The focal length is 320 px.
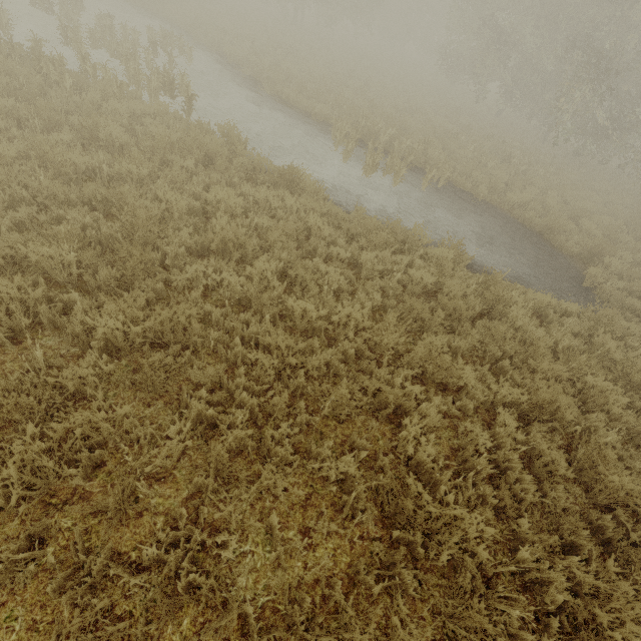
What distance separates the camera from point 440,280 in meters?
6.54

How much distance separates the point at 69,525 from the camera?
9.13 feet

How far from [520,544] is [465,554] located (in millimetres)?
888

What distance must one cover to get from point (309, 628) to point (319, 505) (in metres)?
1.00

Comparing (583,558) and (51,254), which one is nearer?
(583,558)

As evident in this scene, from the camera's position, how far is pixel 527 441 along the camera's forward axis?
449 centimetres

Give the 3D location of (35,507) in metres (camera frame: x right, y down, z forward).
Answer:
(-2.46, 1.61, 2.76)

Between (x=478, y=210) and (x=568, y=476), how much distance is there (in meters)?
9.06

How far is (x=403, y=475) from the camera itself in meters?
3.82

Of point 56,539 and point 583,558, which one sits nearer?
point 56,539

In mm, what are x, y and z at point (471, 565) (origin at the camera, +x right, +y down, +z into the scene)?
(1472, 2391, 3129)

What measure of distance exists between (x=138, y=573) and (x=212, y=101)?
13.3m

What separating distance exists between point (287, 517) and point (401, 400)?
2.19 m

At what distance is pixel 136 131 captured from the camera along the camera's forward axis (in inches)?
291

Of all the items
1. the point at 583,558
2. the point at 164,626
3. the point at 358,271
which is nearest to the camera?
the point at 164,626

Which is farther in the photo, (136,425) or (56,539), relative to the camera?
(136,425)

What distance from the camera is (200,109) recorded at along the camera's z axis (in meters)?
10.5

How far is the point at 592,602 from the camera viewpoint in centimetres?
320

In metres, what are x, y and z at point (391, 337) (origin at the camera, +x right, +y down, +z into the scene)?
(1.02, 0.24, 4.65)

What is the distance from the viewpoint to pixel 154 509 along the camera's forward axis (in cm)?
293

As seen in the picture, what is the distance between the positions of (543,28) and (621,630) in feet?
80.4

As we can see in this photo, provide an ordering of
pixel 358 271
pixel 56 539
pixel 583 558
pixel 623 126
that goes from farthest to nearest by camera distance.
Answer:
pixel 623 126 → pixel 358 271 → pixel 583 558 → pixel 56 539

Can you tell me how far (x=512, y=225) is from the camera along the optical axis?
1064 cm
